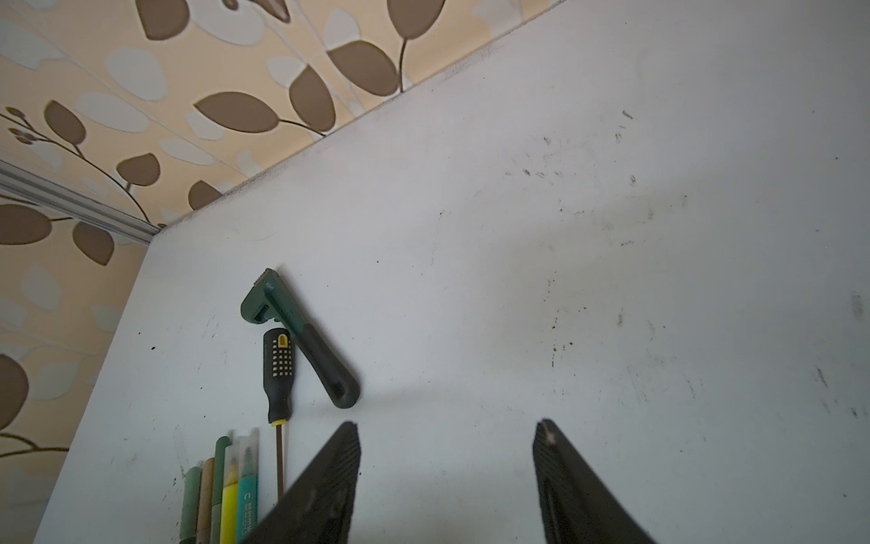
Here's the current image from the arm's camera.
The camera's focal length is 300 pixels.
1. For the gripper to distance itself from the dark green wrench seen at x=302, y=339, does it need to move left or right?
right
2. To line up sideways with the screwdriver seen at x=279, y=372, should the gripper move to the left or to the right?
left
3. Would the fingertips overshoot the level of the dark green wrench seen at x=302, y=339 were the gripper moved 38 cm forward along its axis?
yes
